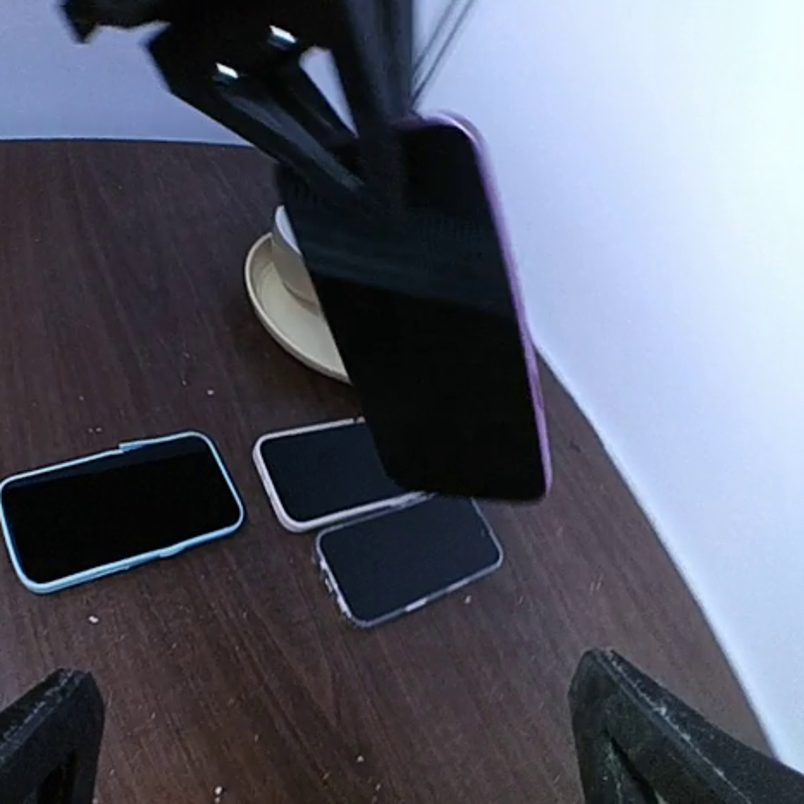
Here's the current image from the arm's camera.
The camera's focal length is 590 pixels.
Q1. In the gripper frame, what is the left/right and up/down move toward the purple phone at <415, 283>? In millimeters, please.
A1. Right: 26 mm / up: 45 mm

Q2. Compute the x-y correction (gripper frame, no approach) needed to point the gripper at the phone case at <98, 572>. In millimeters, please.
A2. Left: 135 mm / down: 137 mm

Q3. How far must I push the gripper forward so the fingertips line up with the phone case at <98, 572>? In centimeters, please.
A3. 17.8 cm

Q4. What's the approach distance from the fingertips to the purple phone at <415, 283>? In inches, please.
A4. 4.5 in

